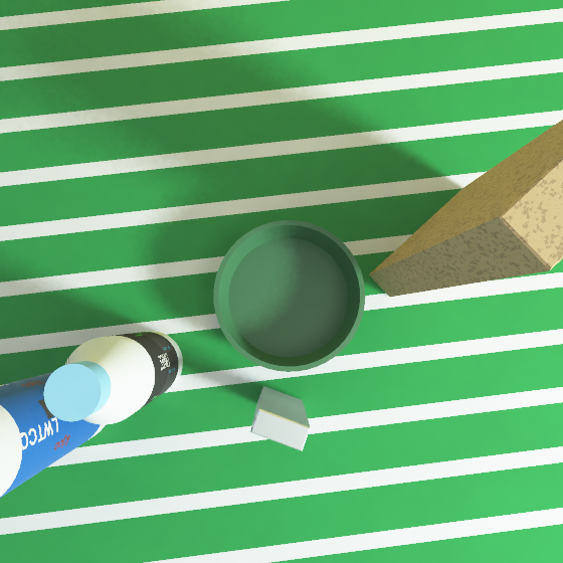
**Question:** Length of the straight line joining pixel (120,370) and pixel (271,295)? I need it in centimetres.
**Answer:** About 14.3 cm.

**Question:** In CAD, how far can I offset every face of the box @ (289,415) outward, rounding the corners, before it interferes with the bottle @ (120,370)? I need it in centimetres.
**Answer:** About 7.0 cm.

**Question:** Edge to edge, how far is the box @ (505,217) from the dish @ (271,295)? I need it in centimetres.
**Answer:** About 1.5 cm.

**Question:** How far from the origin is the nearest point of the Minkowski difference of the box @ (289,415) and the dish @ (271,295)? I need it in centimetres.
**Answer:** About 2.0 cm.

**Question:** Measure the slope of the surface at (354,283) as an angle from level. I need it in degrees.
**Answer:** About 84°.

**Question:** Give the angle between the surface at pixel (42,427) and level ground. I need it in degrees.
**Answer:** About 90°.

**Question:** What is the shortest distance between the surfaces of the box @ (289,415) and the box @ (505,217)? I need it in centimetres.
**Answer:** About 11.6 cm.

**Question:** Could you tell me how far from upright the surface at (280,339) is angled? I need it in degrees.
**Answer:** About 90°.

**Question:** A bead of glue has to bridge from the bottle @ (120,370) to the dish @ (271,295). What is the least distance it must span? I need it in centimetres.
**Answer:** About 4.5 cm.

